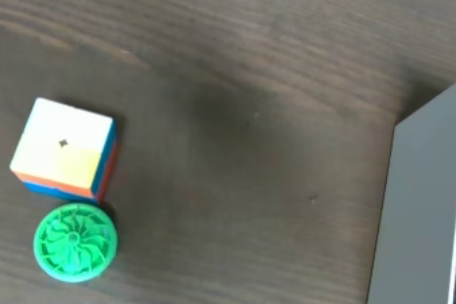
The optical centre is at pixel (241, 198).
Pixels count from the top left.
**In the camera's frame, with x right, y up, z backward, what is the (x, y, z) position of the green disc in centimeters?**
(-10.8, -3.0, -28.2)

